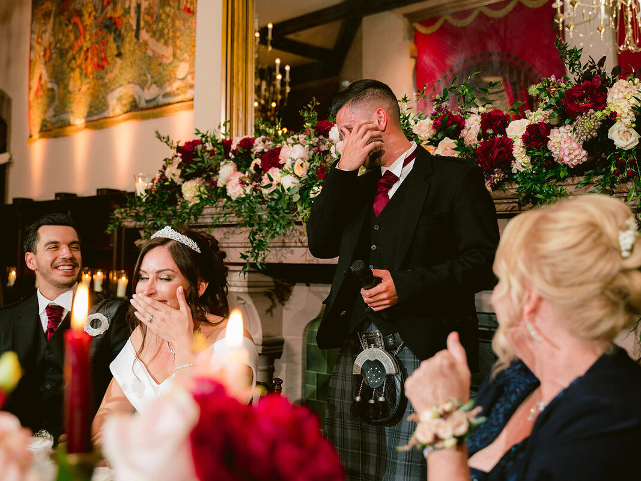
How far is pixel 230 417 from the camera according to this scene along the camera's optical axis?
0.66 m

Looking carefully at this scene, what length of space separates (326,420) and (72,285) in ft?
5.32

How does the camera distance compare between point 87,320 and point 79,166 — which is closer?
point 87,320

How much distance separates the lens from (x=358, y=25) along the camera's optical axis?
4.19 m

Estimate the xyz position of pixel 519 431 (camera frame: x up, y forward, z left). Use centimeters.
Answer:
(-45, 136, -46)

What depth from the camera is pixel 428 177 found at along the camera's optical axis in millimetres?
2160

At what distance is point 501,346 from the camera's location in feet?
4.38

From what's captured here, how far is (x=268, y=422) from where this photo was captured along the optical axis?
0.65m

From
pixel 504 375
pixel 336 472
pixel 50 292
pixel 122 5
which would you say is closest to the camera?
pixel 336 472

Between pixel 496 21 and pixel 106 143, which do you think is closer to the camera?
pixel 496 21

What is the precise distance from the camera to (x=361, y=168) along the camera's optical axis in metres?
2.57

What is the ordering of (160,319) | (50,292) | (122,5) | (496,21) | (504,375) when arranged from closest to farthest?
(504,375) → (160,319) → (50,292) → (496,21) → (122,5)

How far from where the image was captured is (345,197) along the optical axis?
7.25 feet

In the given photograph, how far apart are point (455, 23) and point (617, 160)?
1.83 m

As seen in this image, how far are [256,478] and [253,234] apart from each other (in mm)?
2754

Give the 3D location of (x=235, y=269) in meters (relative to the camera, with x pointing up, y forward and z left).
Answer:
(-0.19, 3.93, 0.57)

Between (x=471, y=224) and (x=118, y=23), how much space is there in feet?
20.5

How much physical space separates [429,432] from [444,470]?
74mm

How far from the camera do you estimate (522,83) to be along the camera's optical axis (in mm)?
3553

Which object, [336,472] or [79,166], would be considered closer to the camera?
[336,472]

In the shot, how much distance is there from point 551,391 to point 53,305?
248 centimetres

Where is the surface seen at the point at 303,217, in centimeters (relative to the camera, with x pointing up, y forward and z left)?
(12, 316, 9)

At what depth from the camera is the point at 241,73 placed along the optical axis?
187 inches
